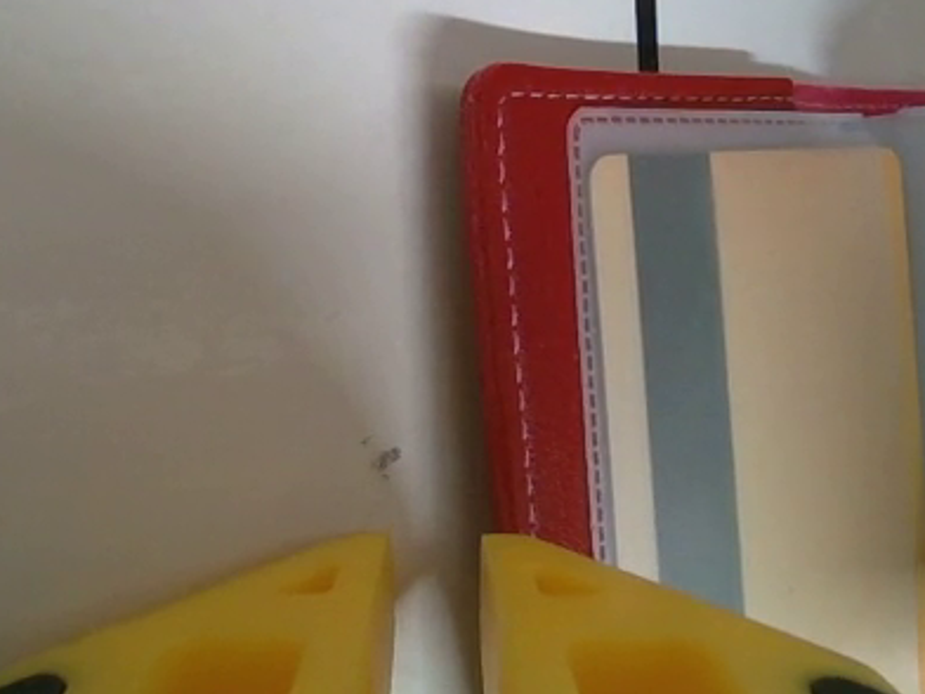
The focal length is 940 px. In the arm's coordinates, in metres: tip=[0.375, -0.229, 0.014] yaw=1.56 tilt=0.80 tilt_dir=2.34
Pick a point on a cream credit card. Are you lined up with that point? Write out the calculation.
Cream credit card: pixel (770, 374)
Going straight down, the gripper lands at: (407, 564)
Error right in the image ~ 0.049 m
Error up in the image ~ 0.018 m
Image right, in the arm's axes = (cos(yaw), sin(yaw)) = (cos(1.56), sin(1.56)) = (0.011, 1.000)
Image up, in the arm's axes = (-sin(yaw), cos(yaw)) = (-1.000, 0.011)
Move = error right * image right + error up * image up = 0.049 * (0.011, 1.000) + 0.018 * (-1.000, 0.011) = (-0.017, 0.049) m
Target = tip + move = (0.375, -0.229) + (-0.017, 0.049) = (0.358, -0.180) m
Length of the move = sqrt((-0.017)**2 + 0.049**2) = 0.052 m
Lined up (within 0.02 m)? 0.052 >= 0.02, so no
